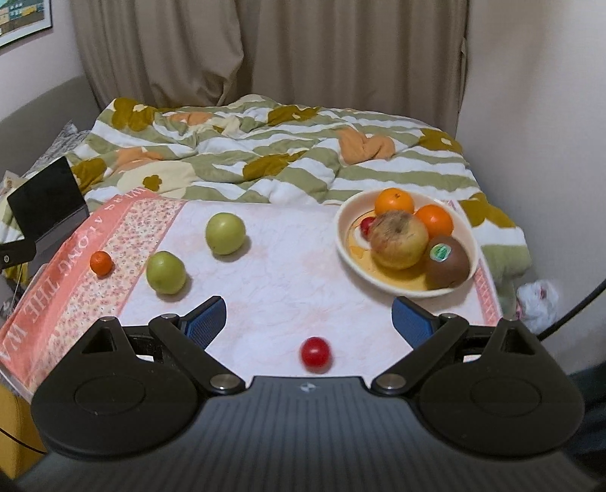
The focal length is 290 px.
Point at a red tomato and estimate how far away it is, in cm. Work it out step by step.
Pixel: (314, 354)
Edge pixels: (300, 356), (330, 350)
Size in the image = √((330 − 300)² + (356 − 350)²) = 31 px
Real size ≈ 2.8 cm
Distance = focal length × real size ÷ size in the image = 290 × 2.8 ÷ 31 = 26.2 cm
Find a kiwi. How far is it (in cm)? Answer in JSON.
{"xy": [446, 261], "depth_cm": 27.7}
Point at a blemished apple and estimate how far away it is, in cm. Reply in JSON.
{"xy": [398, 240], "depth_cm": 30.6}
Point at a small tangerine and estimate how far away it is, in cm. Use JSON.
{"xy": [101, 262], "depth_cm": 32.4}
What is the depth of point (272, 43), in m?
1.169
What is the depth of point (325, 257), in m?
0.366
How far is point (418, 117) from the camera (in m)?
1.394
